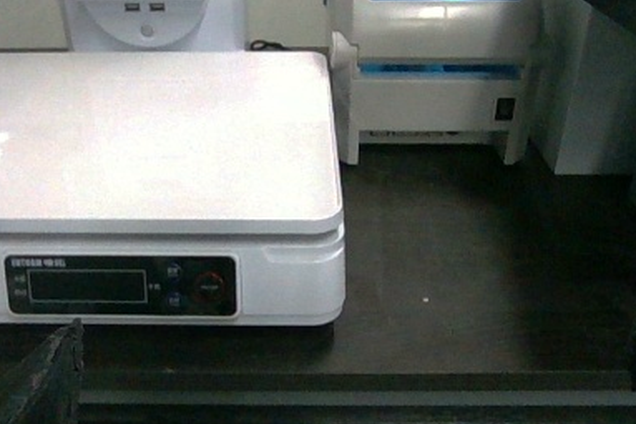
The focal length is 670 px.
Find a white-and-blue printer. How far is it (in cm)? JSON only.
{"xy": [434, 22], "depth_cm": 54.9}
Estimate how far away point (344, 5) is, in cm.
57.1
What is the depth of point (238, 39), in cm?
71.0
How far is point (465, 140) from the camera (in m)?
0.630
